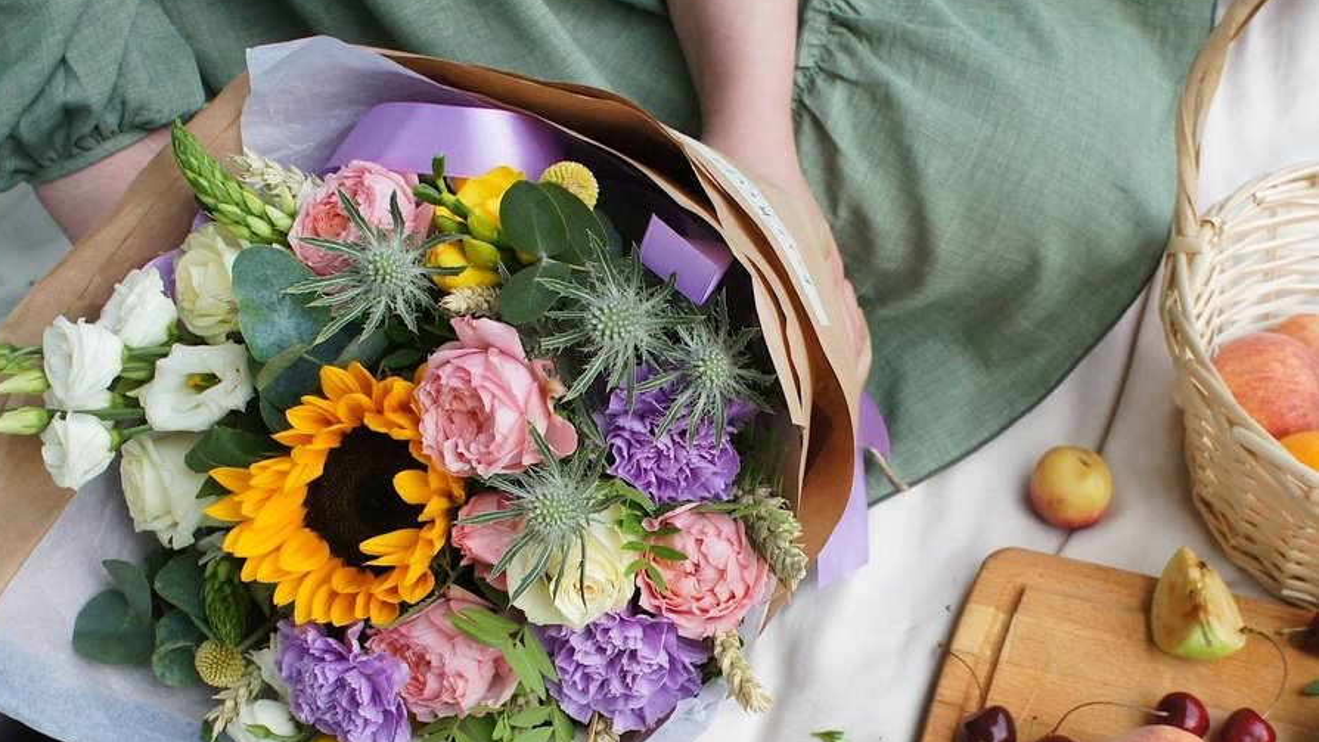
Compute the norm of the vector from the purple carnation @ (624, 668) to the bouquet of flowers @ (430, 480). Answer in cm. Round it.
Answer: 10 cm.
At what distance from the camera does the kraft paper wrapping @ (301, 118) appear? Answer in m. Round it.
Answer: 0.71 m.
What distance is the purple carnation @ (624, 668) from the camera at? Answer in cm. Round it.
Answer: 65 cm.
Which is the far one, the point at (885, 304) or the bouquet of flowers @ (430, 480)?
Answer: The point at (885, 304).
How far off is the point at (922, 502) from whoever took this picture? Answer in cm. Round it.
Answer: 98 cm.
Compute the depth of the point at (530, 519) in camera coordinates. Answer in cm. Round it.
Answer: 60 cm.
